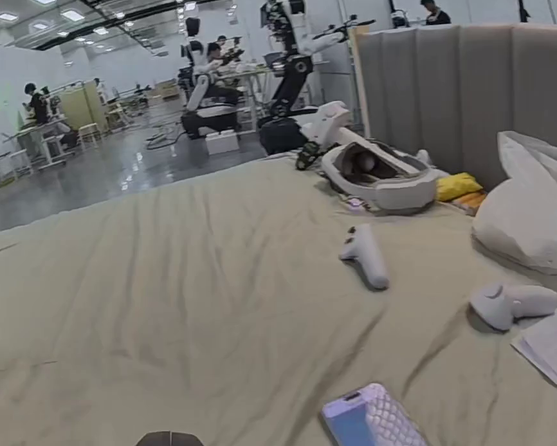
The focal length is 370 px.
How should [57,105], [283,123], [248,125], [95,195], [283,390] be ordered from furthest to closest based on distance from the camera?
[57,105] → [248,125] → [95,195] → [283,123] → [283,390]

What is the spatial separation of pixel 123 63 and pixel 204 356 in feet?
23.797

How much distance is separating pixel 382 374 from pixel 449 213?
43.4 centimetres

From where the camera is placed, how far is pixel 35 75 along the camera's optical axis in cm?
574.0

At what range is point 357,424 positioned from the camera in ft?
1.006

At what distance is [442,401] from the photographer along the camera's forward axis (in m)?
0.323

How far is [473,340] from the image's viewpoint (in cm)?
39.4

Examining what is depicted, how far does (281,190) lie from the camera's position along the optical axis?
90.3 centimetres

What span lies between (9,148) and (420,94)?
7093 mm

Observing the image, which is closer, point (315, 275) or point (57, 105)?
point (315, 275)

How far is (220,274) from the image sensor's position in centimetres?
57.7

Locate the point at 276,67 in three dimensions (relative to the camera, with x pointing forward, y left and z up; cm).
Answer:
(271.3, -4.0, 119.6)

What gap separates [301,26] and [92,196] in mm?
2331

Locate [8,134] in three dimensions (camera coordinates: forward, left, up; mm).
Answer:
(5515, 4950, 1900)

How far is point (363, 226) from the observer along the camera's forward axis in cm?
58.5

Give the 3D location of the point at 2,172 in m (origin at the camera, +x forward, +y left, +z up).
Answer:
(5.262, 4.845, 1.098)

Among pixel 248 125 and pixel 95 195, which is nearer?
pixel 95 195

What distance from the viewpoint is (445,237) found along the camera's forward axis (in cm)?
61.5

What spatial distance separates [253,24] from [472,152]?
18.026 feet

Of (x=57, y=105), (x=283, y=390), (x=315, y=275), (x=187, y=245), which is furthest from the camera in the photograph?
(x=57, y=105)

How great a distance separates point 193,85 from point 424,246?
438.0 cm

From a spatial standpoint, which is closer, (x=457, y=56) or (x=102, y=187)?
(x=457, y=56)

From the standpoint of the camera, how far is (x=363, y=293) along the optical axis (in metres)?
0.498
